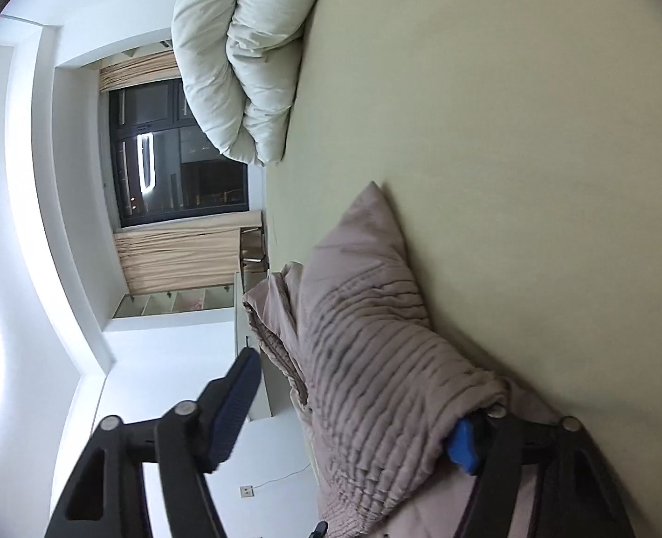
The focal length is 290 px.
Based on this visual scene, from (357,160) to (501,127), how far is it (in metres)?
0.166

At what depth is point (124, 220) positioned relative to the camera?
2.523 m

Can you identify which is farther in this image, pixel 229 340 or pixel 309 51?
pixel 229 340

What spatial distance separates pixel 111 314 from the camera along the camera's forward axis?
2.255 m

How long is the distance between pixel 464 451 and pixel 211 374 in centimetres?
258.0

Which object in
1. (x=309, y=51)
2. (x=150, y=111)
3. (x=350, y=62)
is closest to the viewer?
(x=350, y=62)

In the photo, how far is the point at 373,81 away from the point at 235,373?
216 millimetres

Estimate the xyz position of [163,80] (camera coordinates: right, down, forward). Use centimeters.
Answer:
(-168.0, -188.2, 201.8)

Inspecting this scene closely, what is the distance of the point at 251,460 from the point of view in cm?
159.4

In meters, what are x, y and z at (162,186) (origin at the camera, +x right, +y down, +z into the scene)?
(-1.768, -0.865, 2.524)

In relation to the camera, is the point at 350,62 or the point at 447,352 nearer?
the point at 447,352

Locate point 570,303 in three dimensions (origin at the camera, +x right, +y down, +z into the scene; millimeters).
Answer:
(72, 10, 63)

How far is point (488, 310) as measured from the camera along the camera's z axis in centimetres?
10.3

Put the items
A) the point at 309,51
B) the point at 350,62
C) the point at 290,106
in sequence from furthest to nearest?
the point at 290,106, the point at 309,51, the point at 350,62

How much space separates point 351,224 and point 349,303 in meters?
0.057

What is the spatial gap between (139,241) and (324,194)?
2907mm

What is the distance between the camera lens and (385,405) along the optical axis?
96 mm

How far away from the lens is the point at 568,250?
63 millimetres

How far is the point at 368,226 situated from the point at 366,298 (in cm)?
4.9

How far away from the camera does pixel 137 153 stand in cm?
228.1

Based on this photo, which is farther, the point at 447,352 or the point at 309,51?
the point at 309,51

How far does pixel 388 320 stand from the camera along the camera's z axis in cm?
12.3

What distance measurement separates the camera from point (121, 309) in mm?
2429
